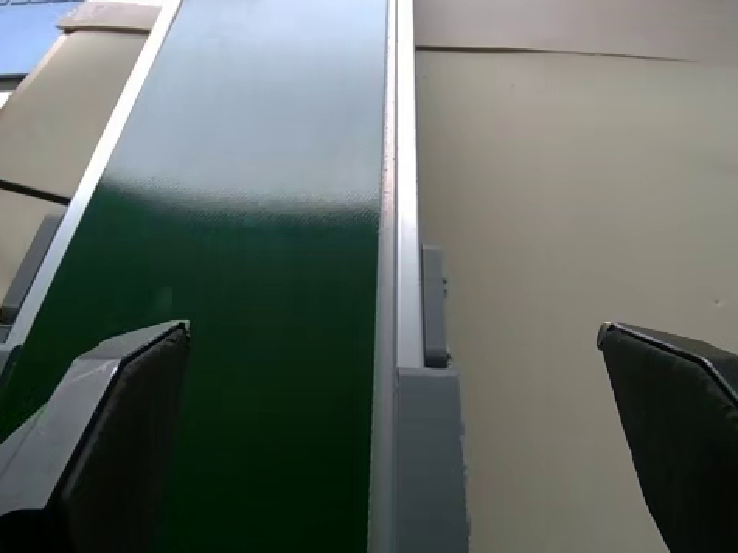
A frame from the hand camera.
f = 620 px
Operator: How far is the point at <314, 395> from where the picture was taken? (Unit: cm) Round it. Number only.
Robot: 14
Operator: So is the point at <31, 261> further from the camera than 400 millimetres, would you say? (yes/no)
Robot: no
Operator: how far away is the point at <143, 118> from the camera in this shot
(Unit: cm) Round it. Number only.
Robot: 21
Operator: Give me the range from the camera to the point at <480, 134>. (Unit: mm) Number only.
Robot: 273
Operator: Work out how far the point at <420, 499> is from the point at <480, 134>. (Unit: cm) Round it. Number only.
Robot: 20
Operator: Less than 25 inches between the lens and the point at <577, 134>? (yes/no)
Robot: yes
